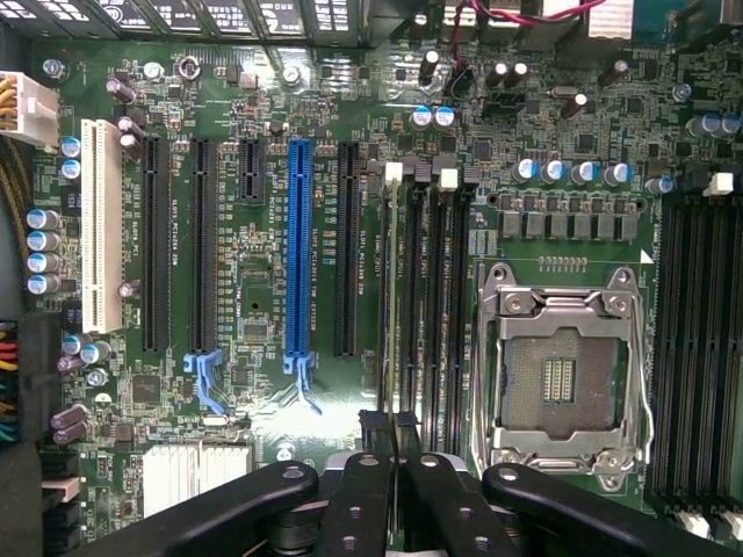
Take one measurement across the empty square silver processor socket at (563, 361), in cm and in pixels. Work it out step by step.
True size: about 8.2 cm
Edge pixels: (560, 472), (565, 288)
Size in pixels = sqrt((565 - 560)^2 + (472 - 288)^2) = 184 px
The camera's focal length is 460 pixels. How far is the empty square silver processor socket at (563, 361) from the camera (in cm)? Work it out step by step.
Distance from the camera = focal length * true size / size in pixels = 460 * 8.2 / 184 = 20.5 cm
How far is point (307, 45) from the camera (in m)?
0.19
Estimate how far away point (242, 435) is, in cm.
20.2
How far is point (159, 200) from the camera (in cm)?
19.3
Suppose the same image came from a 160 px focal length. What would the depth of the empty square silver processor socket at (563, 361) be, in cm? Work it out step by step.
Distance from the camera = focal length * true size / size in pixels = 160 * 8.2 / 184 = 7.1 cm
